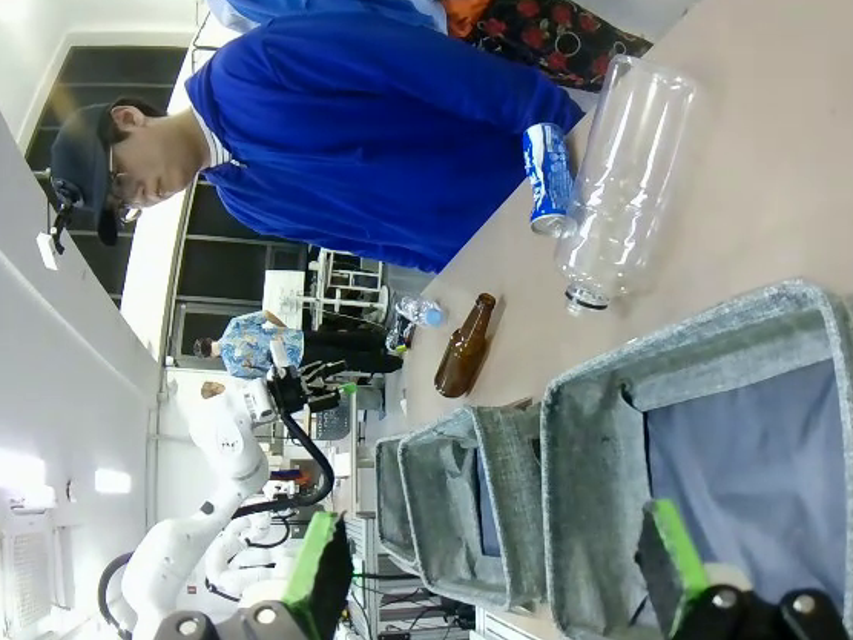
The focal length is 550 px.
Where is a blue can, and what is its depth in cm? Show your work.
Location: (546, 152)
Opposite edges: (529, 180), (571, 176)
Apparent size = √((571 - 529)² + (180 - 176)²) = 42 px
Real size ≈ 4.6 cm
Depth = focal length · real size / apparent size = 550 · 4.6 / 42 = 60.2 cm
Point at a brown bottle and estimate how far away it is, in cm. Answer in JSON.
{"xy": [464, 355], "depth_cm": 81.3}
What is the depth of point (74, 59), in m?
3.507
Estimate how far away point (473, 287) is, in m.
0.887
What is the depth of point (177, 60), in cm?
393.0
